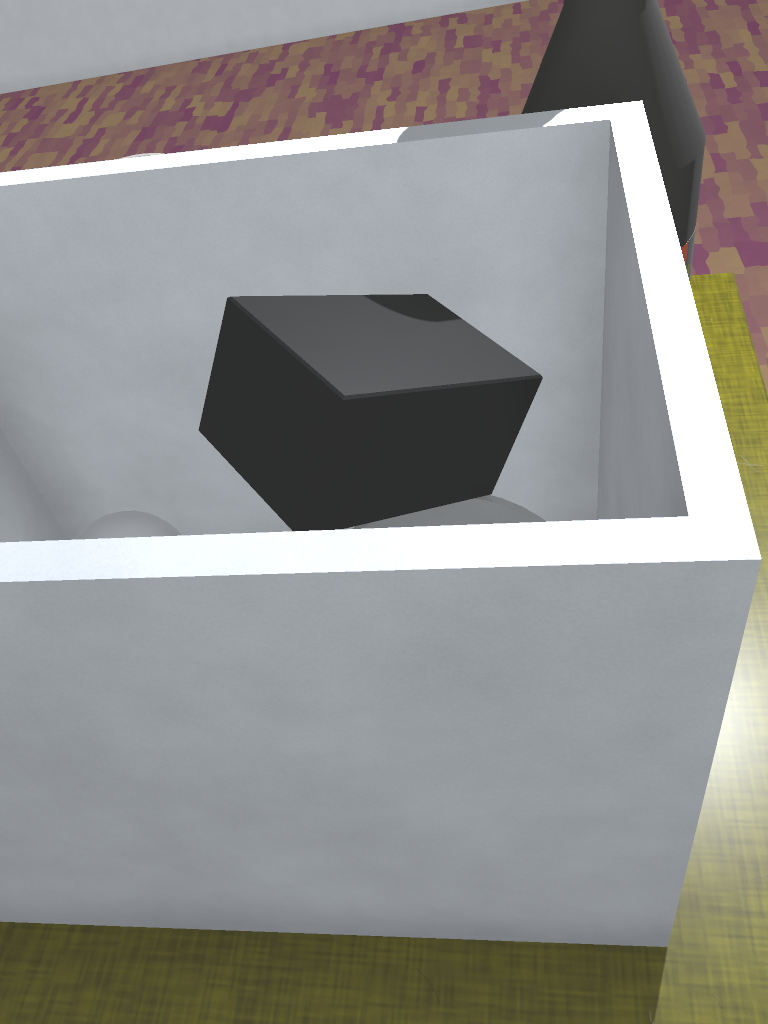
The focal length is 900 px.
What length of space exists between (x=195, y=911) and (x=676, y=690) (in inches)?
8.81

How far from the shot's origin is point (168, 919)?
349 mm

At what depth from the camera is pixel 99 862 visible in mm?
310

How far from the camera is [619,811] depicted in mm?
249

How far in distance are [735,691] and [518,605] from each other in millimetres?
249

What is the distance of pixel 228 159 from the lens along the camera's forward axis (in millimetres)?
319

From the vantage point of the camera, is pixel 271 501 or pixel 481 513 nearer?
pixel 271 501

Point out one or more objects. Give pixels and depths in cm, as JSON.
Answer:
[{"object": "box", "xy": [361, 405], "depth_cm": 24.4}]

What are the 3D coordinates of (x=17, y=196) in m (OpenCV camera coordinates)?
(-0.137, -0.118, 0.335)

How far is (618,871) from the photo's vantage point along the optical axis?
0.916 ft

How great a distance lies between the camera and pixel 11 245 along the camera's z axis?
13.80 inches

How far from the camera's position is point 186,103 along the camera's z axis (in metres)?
3.166

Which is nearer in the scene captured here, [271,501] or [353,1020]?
[271,501]

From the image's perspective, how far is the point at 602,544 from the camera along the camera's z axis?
0.175 metres

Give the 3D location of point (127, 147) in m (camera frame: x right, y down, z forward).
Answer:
(-0.851, -1.210, 2.983)

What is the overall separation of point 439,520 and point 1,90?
12.751 ft

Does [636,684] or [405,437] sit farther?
[405,437]

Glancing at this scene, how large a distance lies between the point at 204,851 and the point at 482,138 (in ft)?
0.838
